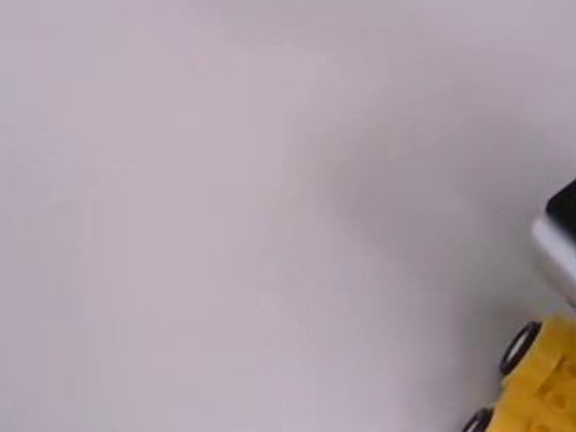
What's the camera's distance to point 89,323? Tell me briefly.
Roughly 0.284 m.
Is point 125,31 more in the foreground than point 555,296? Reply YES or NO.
NO.
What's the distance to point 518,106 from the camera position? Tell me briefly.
Close to 0.386 m.
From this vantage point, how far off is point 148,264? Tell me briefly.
Point 148,264 sits about 0.302 m away.
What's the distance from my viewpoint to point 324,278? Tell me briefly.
Maybe 0.311 m.
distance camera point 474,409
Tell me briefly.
Depth: 0.288 m.
